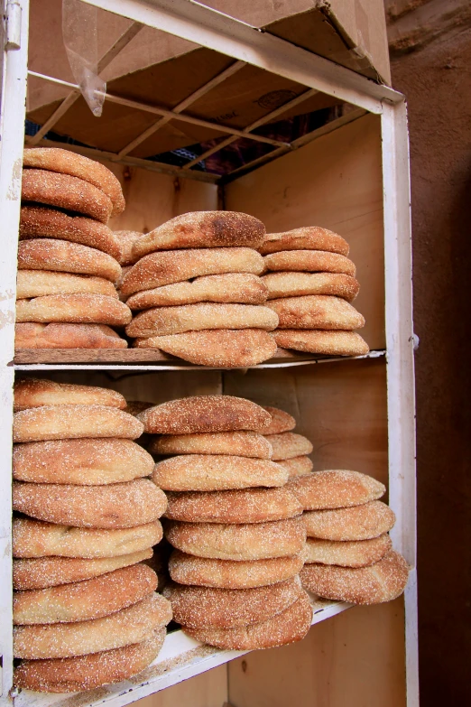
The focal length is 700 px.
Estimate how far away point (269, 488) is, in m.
1.00
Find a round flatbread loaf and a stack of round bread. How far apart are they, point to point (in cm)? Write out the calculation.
Round flatbread loaf: at (93, 632), depth ≈ 81.6 cm
Stack of round bread: at (83, 539), depth ≈ 82.8 cm
Difference across the image ≈ 10.6 cm
Depth difference = 82.8 - 81.6 = 1.2 cm
Total distance = √(difference across the image² + depth difference²) = √(10.6² + 1.2²) = 10.7 cm
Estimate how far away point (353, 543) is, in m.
1.07
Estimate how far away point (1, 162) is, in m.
0.78
